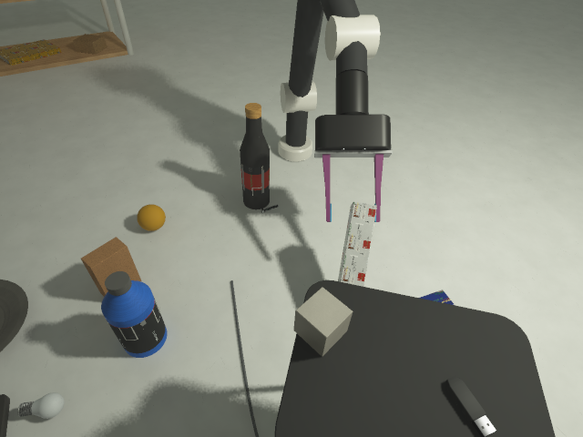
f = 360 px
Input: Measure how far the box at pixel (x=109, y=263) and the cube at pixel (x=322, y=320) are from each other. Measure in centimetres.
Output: 41.8
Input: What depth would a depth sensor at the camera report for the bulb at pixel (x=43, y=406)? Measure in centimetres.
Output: 47.2
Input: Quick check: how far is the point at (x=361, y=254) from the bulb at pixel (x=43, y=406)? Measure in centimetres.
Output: 48.0
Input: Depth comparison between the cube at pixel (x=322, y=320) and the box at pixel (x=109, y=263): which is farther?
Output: box
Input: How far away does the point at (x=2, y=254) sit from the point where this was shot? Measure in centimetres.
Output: 68.5
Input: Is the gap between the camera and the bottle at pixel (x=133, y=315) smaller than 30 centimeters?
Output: no
